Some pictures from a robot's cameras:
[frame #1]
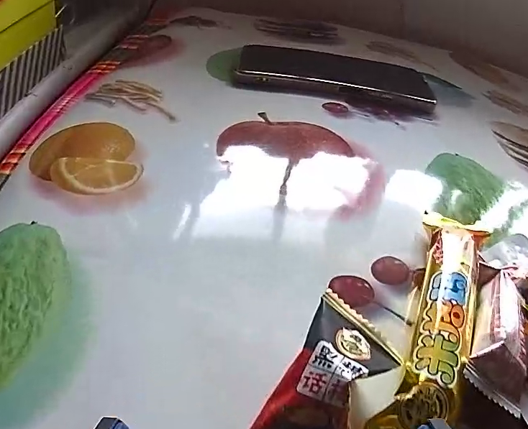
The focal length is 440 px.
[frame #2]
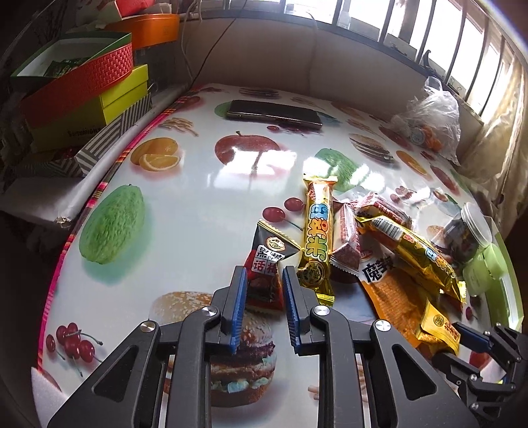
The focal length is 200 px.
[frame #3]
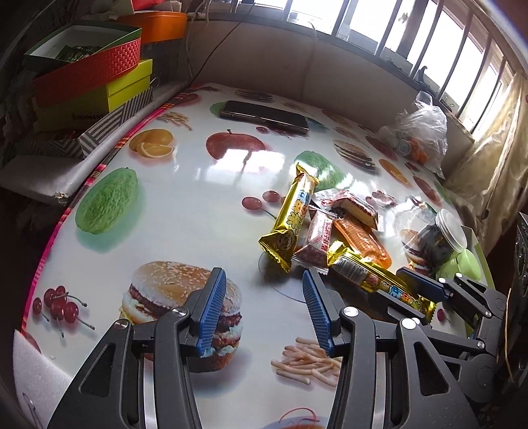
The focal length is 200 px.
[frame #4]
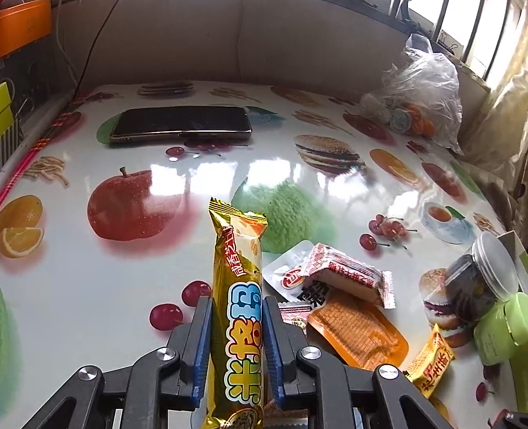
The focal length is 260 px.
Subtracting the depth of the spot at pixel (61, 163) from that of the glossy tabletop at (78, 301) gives -3.3 in.
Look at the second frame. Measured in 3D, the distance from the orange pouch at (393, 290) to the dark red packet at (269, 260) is 4.5 in.
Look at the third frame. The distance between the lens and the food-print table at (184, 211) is 7.2 in.
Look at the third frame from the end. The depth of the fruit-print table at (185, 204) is 7.0 in.
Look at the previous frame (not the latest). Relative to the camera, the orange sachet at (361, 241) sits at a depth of 7.9 in.
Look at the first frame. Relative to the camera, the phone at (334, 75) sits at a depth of 13.5 in.
